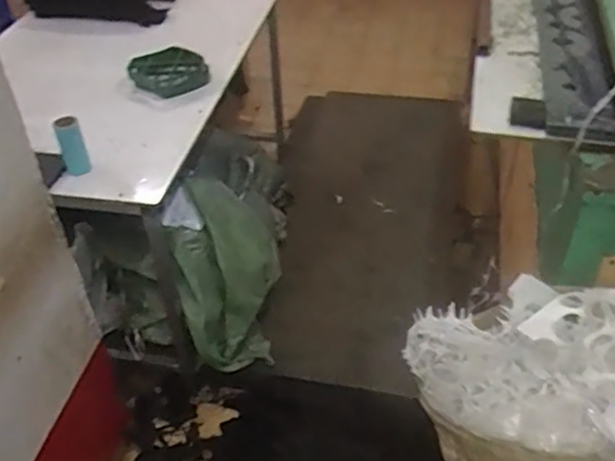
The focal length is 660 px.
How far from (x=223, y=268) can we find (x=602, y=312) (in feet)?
3.834

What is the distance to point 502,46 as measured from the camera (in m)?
1.433

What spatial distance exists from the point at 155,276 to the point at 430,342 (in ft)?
3.249

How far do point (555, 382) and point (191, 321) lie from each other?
1059mm

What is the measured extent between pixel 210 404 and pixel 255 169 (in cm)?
73.3

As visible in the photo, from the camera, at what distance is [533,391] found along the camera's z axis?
1.109 metres

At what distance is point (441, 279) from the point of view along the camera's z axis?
237.7 centimetres

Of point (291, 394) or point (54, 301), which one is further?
point (291, 394)

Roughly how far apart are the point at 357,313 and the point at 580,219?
1269 mm

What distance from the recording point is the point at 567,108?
1.245 meters

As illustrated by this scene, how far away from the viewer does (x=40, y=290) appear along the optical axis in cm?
137.1

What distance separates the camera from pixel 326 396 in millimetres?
1959

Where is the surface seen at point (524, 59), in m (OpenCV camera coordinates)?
(0.468, -0.369, 1.422)

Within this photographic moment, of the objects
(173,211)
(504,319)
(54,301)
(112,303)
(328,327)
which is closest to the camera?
(504,319)

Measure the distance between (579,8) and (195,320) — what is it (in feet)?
4.167

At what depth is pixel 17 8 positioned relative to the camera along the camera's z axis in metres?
2.402

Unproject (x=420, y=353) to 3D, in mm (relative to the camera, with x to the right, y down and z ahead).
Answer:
(210, 230, 1229)

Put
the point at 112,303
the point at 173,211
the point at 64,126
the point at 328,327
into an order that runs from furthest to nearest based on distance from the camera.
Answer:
the point at 328,327 → the point at 112,303 → the point at 173,211 → the point at 64,126

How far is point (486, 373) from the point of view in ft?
3.619

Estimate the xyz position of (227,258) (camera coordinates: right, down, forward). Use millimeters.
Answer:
(-244, 85, 2013)

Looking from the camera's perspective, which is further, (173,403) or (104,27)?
(104,27)

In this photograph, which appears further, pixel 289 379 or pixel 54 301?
pixel 289 379

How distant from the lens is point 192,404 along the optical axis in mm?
2000
